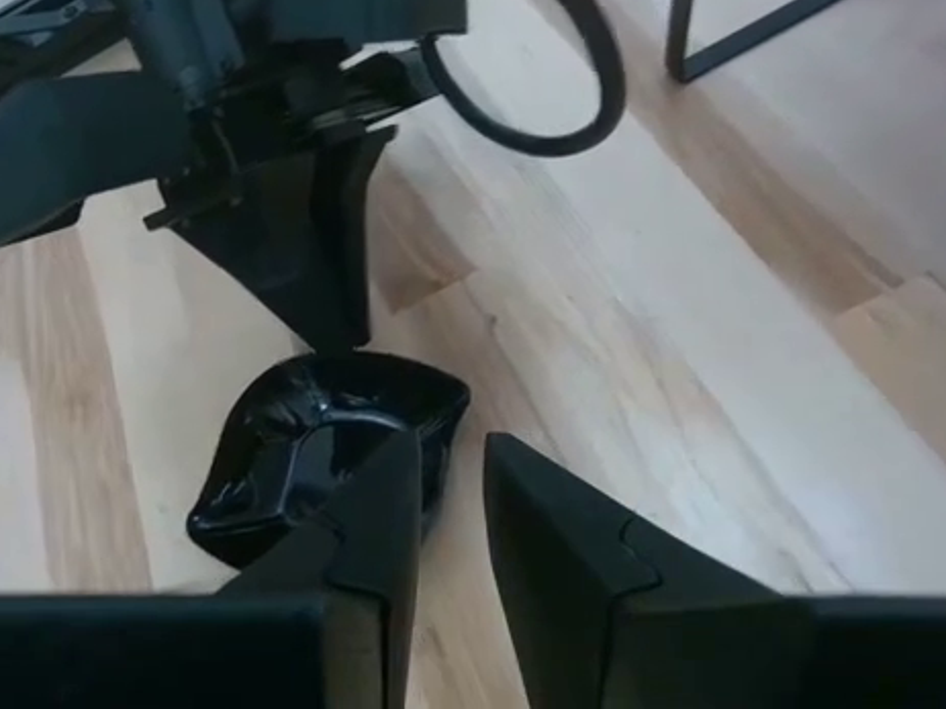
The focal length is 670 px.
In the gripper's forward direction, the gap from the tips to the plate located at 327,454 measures 11.3 centimetres.
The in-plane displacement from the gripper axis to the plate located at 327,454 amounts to 3.2 centimetres to the left and 6.5 centimetres down.
